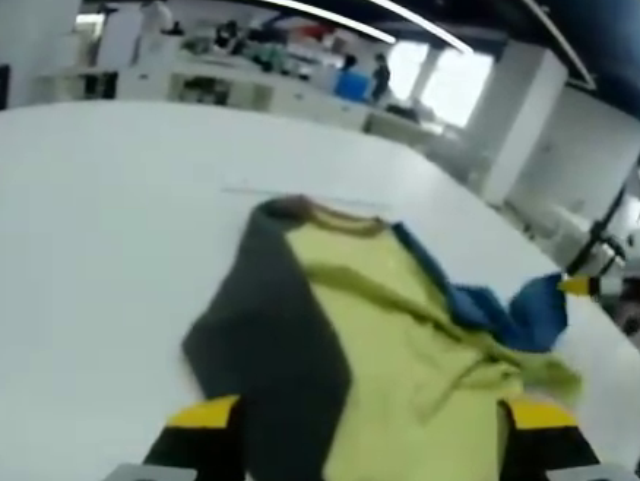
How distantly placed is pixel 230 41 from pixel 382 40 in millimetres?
3014

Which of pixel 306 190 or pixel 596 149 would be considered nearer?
pixel 306 190

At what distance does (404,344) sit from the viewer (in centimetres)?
26.2

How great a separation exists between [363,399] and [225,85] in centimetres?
497.4

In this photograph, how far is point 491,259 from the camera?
0.500m

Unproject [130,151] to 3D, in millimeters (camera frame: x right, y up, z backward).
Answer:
(-337, 161, -458)

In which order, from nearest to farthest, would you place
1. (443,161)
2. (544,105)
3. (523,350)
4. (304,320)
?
(304,320)
(523,350)
(443,161)
(544,105)

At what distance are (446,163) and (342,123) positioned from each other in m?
1.158

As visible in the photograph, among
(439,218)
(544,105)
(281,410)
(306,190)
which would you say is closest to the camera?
(281,410)

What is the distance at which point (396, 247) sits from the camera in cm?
40.9

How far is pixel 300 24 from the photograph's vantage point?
4.999 meters

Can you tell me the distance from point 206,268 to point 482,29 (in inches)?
228.34

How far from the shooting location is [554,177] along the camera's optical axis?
3773 mm

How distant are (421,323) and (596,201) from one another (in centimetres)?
483.3

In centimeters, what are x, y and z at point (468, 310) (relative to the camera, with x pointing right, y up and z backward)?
(15.9, -7.4, -30.1)

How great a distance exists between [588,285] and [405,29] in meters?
6.691

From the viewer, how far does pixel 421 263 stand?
388mm

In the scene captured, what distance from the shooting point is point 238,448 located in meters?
0.086

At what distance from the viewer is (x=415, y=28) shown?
4914 millimetres

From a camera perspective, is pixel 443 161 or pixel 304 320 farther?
pixel 443 161

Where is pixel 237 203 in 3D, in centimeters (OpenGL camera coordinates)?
(-11.0, 4.9, -40.1)

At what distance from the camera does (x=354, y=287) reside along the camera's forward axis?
306 mm

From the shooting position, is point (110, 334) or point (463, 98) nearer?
point (110, 334)
